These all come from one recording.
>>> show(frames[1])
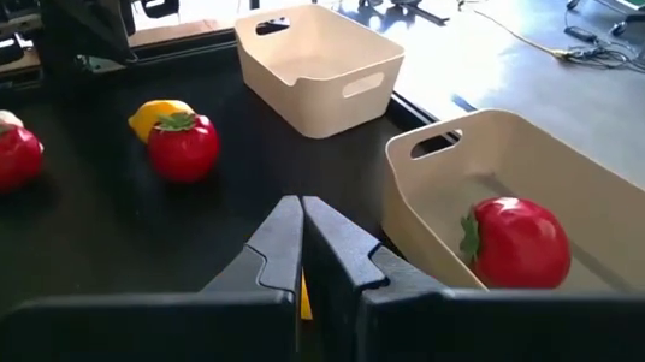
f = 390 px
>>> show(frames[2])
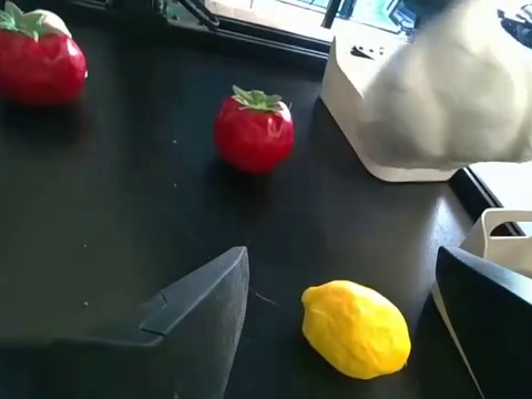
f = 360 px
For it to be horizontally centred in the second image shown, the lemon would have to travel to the left.
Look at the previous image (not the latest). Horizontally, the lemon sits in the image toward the left.
